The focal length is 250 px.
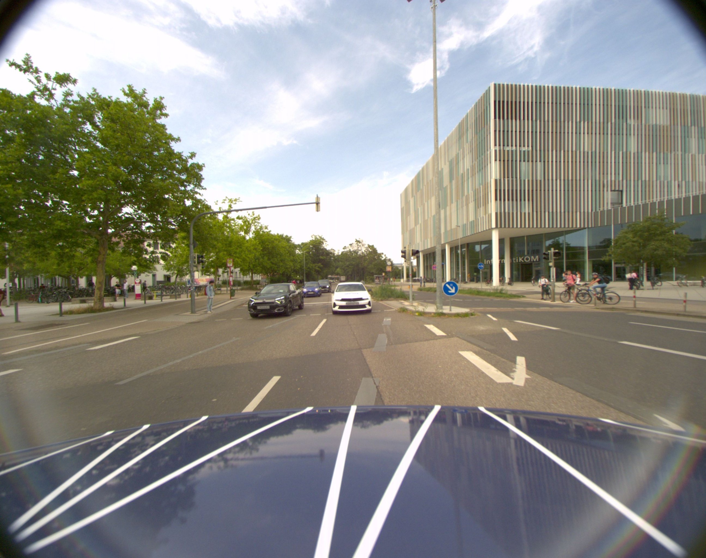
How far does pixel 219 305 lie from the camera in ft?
55.8

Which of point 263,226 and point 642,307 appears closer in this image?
point 642,307

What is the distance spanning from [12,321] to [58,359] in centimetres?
1101

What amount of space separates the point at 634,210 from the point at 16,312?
6295 cm

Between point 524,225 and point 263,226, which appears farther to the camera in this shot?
point 263,226

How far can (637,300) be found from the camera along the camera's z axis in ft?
45.2

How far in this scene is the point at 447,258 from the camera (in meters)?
49.2

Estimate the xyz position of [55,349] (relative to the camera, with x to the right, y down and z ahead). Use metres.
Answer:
(-8.70, 1.96, 7.22)

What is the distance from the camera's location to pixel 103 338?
28.1ft

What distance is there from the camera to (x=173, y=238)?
17.7 metres

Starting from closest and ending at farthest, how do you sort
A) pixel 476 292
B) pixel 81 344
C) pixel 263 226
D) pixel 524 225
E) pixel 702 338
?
pixel 702 338 → pixel 81 344 → pixel 476 292 → pixel 524 225 → pixel 263 226

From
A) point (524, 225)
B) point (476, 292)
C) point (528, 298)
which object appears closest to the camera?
point (528, 298)

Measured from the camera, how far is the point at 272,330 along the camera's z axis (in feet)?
28.3

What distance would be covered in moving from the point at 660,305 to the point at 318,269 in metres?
69.8

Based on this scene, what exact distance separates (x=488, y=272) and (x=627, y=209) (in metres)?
19.3

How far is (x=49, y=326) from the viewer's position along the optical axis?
1004 centimetres

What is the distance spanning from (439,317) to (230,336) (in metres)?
7.36

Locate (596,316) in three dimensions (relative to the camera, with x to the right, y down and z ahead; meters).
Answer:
(9.77, 1.39, 10.00)

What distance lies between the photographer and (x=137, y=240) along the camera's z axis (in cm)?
1646

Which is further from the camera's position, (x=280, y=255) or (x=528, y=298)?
(x=280, y=255)

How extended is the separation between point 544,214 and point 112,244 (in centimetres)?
4708

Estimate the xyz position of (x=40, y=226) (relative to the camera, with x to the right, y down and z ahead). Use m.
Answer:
(-15.15, -2.65, 11.95)

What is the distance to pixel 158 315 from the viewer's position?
13095 mm
